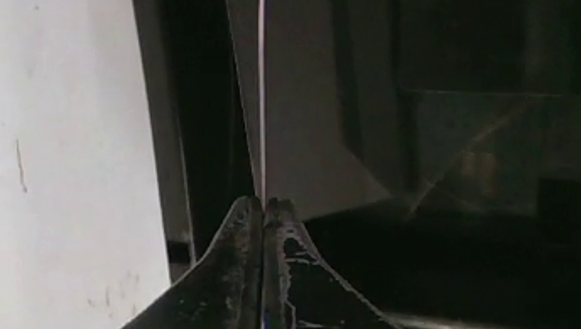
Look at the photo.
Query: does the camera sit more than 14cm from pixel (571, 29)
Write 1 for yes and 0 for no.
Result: 1
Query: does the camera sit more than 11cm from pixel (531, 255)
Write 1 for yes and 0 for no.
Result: 1
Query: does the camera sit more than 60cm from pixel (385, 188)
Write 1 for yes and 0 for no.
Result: 0
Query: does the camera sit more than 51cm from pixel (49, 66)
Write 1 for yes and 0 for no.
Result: 0
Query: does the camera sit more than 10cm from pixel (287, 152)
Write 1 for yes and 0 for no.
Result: 1
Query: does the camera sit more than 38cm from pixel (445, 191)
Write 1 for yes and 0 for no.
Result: 0
